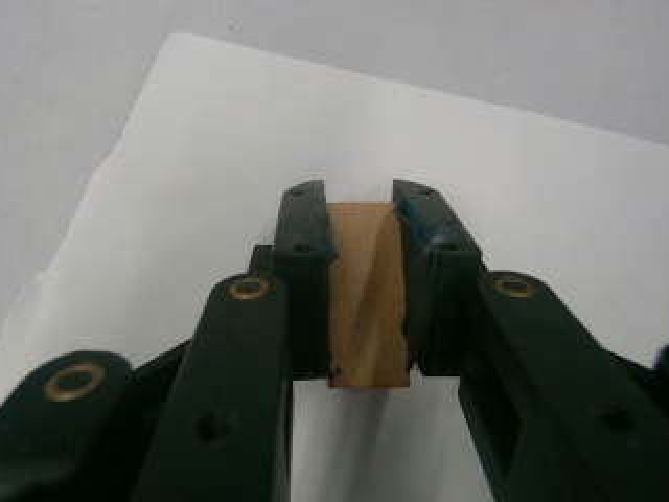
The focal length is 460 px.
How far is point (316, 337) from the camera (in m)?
0.08
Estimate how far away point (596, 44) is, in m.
0.12
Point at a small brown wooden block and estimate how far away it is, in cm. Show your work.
Pixel: (366, 308)
Edge pixels: (367, 203), (370, 385)
Apparent span = √((370 - 367)² + (385 - 203)²) = 182 px
True span ≈ 3.8 cm
Distance = focal length × true span / apparent span = 460 × 3.8 / 182 = 9.6 cm
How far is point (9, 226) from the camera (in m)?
0.11
